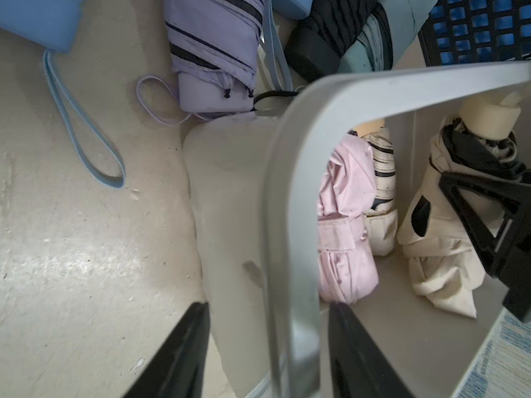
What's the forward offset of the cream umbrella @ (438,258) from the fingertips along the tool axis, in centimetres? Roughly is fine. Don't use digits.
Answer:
Thirteen centimetres.
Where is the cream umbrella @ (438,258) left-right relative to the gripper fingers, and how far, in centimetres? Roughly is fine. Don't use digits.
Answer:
Right sixteen centimetres.
